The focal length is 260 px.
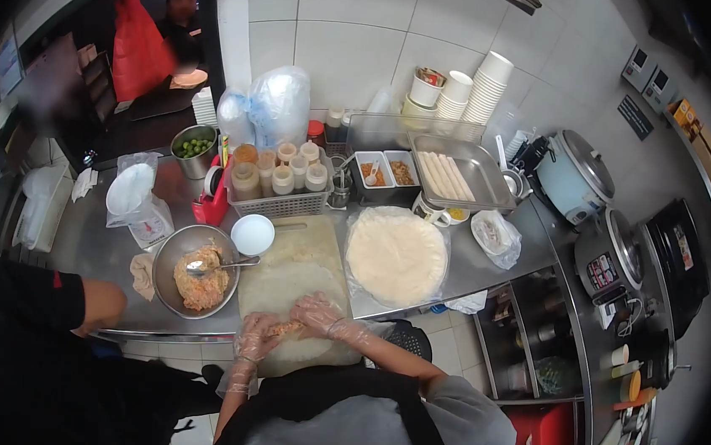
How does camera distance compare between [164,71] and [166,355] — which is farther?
[166,355]

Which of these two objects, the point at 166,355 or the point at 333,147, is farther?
the point at 166,355

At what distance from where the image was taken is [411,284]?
63.3cm

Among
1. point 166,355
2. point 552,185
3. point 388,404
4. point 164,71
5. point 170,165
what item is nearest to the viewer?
point 388,404

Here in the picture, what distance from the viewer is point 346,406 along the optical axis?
229mm

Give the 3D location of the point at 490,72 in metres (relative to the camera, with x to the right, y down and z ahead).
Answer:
(0.436, -0.482, 0.647)

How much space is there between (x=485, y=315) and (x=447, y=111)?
1.252m

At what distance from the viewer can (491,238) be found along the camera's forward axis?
721 millimetres

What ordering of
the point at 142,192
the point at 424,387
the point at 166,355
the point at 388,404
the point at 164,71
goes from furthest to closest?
the point at 166,355
the point at 164,71
the point at 142,192
the point at 424,387
the point at 388,404

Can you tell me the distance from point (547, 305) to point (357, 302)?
1.174 metres

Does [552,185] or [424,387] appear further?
[552,185]

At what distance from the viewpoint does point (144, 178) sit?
1.549 feet

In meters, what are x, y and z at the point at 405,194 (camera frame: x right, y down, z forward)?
(0.156, -0.086, 0.793)

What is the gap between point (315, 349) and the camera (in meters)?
0.529

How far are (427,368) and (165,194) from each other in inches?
31.93

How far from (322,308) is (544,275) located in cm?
126.2

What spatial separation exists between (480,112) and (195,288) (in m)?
0.979

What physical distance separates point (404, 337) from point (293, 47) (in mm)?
1099

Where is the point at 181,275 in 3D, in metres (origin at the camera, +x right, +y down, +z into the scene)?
(-0.408, 0.122, 0.498)

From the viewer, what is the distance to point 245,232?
22.11 inches

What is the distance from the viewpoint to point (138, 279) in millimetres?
476

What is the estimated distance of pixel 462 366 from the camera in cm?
134.9

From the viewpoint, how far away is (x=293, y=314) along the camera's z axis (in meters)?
0.502
